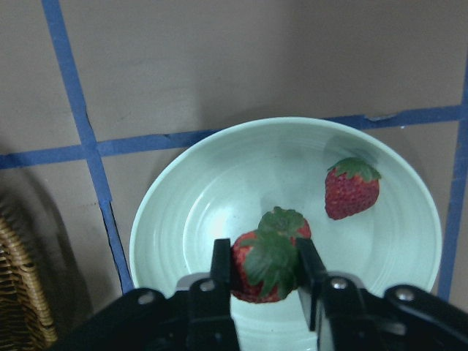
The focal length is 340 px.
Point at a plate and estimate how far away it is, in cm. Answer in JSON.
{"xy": [256, 166], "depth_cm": 21.2}
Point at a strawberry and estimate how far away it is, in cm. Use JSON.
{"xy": [352, 180], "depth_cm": 19.3}
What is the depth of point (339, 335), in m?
0.080
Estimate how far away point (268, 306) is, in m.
0.255
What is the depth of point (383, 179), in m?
0.209
